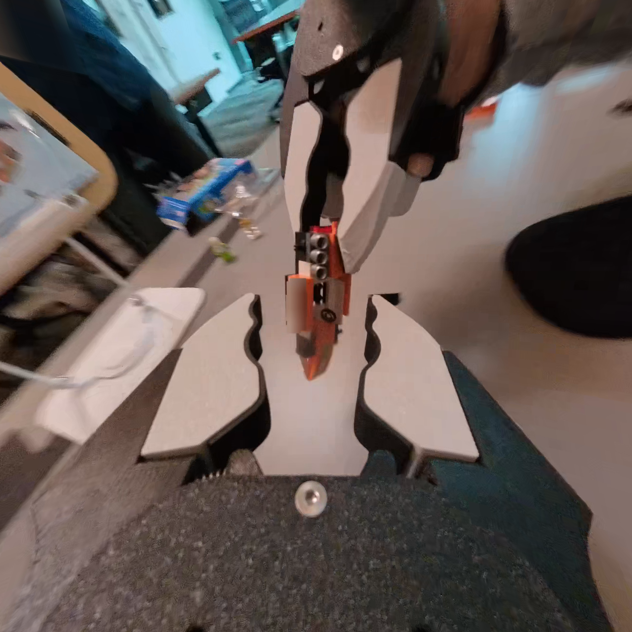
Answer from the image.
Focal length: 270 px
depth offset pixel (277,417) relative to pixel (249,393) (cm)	17.1
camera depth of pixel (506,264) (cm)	25.3
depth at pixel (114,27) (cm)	362.7
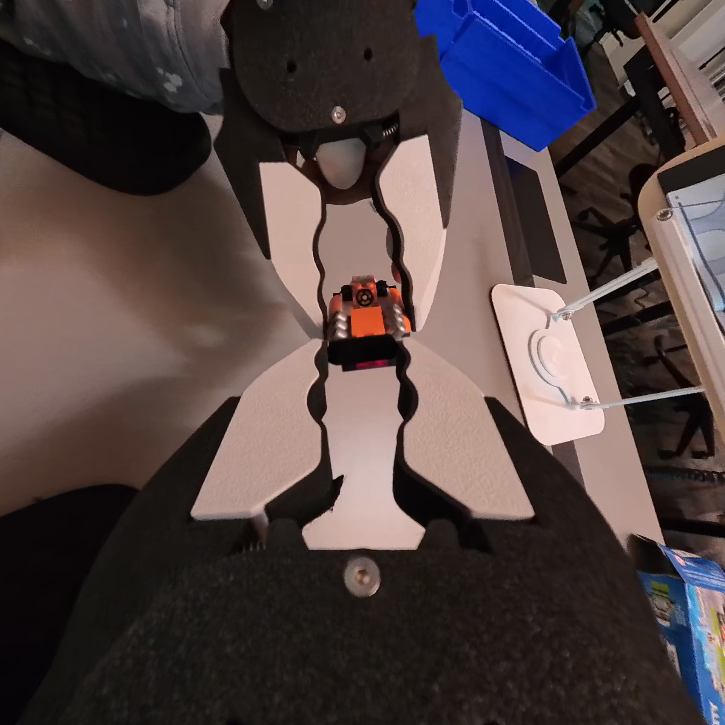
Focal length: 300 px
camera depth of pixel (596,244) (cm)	215.3
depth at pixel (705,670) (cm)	32.0
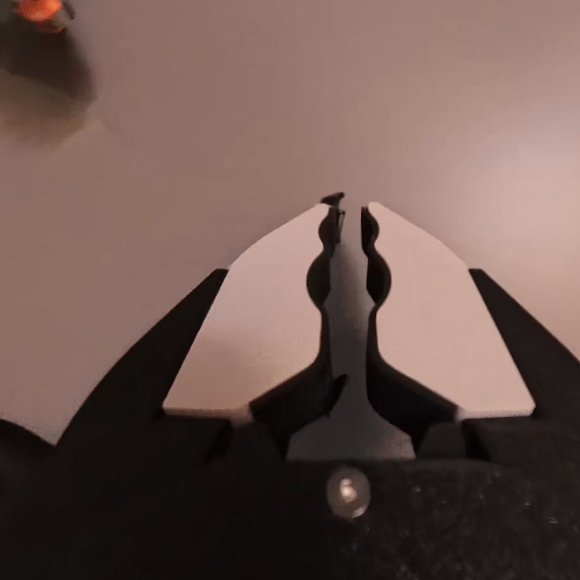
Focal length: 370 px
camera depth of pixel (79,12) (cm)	20.1
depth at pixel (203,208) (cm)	18.6
